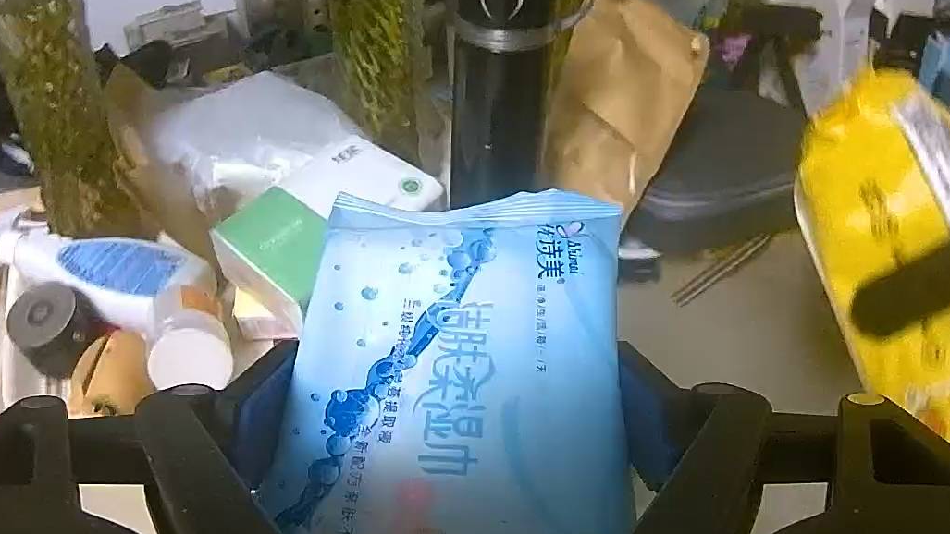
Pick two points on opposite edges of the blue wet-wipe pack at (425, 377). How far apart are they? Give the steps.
Real span: about 6.5 cm
Endpoints: (292, 379), (617, 376)
Span in the image = sqrt((617 - 292)^2 + (379 - 376)^2) = 325 px
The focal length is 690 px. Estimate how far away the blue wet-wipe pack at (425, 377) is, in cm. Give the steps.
Distance from the camera = focal length * real span / span in the image = 690 * 6.5 / 325 = 13.8 cm
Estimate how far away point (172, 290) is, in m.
0.41
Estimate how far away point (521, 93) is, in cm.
42.2
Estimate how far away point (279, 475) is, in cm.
11.6
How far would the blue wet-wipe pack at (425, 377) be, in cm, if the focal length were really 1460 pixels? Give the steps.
Distance from the camera = focal length * real span / span in the image = 1460 * 6.5 / 325 = 29.2 cm
